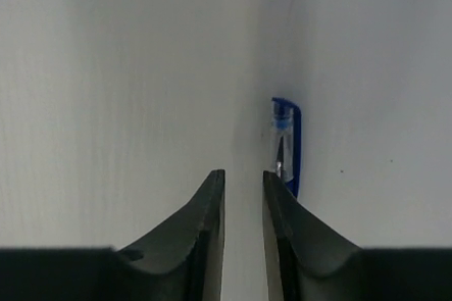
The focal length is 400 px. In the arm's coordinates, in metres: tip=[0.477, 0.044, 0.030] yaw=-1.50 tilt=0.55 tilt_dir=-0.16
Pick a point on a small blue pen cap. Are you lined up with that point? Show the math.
Small blue pen cap: at (286, 121)
Where the gripper would land: (237, 157)
Gap right in the image ≈ 0.020 m
Gap up in the image ≈ 0.015 m
Image right, in the arm's axes = (cos(yaw), sin(yaw)) = (cos(-1.50), sin(-1.50)) = (0.071, -0.997)
Image up, in the arm's axes = (-sin(yaw), cos(yaw)) = (0.997, 0.071)
Move = gap right · image right + gap up · image up = 0.020 · (0.071, -0.997) + 0.015 · (0.997, 0.071) = (0.016, -0.019) m
New position = tip + move = (0.477, 0.044) + (0.016, -0.019) = (0.493, 0.025) m
Length of the move = √(0.016² + (-0.019)²) = 0.025 m
Lined up (within 0.02 m)? 0.025 ≥ 0.02, so no
